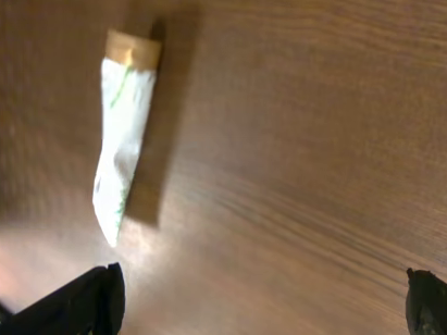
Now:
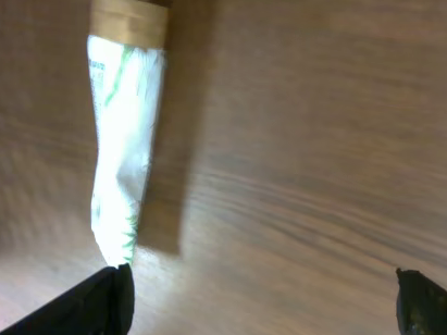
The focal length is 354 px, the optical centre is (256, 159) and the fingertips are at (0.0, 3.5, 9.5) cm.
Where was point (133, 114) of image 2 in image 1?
[129, 116]
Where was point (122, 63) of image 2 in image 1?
[124, 79]
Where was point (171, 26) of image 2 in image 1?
[162, 55]
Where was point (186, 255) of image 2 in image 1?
[161, 224]
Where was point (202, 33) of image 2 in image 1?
[184, 61]
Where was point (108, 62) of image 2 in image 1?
[114, 78]
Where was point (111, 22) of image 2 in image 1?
[119, 50]
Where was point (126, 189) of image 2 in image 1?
[120, 170]
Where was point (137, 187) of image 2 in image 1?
[129, 170]
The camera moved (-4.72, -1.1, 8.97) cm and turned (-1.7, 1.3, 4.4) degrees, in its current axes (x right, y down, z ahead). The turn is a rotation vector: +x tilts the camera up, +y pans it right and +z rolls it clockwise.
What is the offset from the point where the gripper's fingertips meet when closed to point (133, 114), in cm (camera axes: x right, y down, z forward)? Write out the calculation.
Match in image 1: (129, 116)
Lens distortion: small
Without the rotation = (129, 116) rotated by (1.7, -1.3, -4.4) degrees = (116, 115)
Shift in x = 116 − 133 = -17 px
Pixels from centre = 116 − 256 = -140 px
Depth = (focal length × move right − pixels from centre × move ahead) ÷ shift = (354 × (-4.72) − (-140) × 8.97) ÷ (-17) = (-1670.88 − (-1255.8)) ÷ (-17) = -415.08 ÷ (-17) = 24.4 cm
Right of the camera = (x − centre x) × depth ÷ focal length = (133 − 256) × 24.4 ÷ 354 = -8.5 cm
Down from the camera = (y − centre y) × depth ÷ focal length = (114 − 159) × 24.4 ÷ 354 = -3.1 cm
Offset = (right, down, depth) − fingertips = (-8.5, -3.1, 24.4) − (0.0, 3.5, 9.5) = (-8.5, -6.6, 14.9) cm
Between the fingers? no
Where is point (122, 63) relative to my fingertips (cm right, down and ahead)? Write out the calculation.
Match in image 1: (124, 79)
Lens distortion: small
Without the rotation = (124, 79) rotated by (1.7, -1.3, -4.4) degrees = (108, 78)
Shift in y = 78 − 63 = 15 px
Pixels from centre = 78 − 159 = -81 px
Depth = (focal length × move down − pixels from centre × move ahead) ÷ shift = (354 × (-1.1) − (-81) × 8.97) ÷ 15 = (-389.4 − (-726.57)) ÷ 15 = 337.17 ÷ 15 = 22.5 cm
Right of the camera = (x − centre x) × depth ÷ focal length = (122 − 256) × 22.5 ÷ 354 = -8.5 cm
Down from the camera = (y − centre y) × depth ÷ focal length = (63 − 159) × 22.5 ÷ 354 = -6.1 cm
Offset = (right, down, depth) − fingertips = (-8.5, -6.1, 22.5) − (0.0, 3.5, 9.5) = (-8.5, -9.6, 13.0) cm
Between the fingers? no
